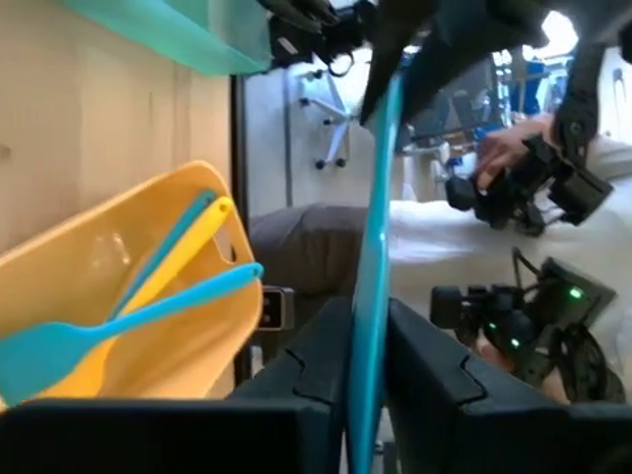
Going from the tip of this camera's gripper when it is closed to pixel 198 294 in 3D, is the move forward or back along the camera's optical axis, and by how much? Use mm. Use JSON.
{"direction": "forward", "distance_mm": 220}

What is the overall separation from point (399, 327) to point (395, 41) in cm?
14.9

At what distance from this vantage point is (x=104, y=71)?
34.5 cm

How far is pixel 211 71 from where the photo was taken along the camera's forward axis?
0.451 meters

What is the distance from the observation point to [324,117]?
2.836 m

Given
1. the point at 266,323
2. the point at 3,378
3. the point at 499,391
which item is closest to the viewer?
the point at 499,391

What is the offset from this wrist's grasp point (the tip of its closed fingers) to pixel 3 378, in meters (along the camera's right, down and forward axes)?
(-0.199, 0.064, 0.144)

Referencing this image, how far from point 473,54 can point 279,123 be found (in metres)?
2.164

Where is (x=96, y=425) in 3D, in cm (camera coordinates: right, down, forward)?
(-1.8, 1.6, 3.5)

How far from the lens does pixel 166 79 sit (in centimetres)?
40.9

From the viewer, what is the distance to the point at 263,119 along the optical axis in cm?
214.5

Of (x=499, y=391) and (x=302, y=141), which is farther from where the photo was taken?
(x=302, y=141)

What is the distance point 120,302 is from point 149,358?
0.195 feet

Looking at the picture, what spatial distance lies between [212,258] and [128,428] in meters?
0.382

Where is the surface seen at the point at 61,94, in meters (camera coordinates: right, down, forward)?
(-0.184, -0.103, 0.308)

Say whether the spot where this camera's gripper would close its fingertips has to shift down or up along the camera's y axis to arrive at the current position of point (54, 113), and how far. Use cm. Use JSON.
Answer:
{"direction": "up", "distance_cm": 10.7}

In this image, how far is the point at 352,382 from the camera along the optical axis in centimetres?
7.9

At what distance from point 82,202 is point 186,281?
12.1 cm

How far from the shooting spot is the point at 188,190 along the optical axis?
0.350 metres

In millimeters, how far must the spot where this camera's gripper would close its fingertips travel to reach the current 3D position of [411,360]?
32

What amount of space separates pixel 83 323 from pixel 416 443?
30.0cm

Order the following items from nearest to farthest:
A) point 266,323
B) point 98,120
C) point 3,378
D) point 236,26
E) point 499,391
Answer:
point 499,391
point 3,378
point 98,120
point 236,26
point 266,323

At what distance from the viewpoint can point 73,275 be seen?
0.305m

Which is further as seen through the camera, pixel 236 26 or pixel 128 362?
pixel 236 26

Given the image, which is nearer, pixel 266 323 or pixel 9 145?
pixel 9 145

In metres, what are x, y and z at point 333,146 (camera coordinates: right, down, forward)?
(0.117, -0.592, 2.809)

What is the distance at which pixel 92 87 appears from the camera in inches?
13.11
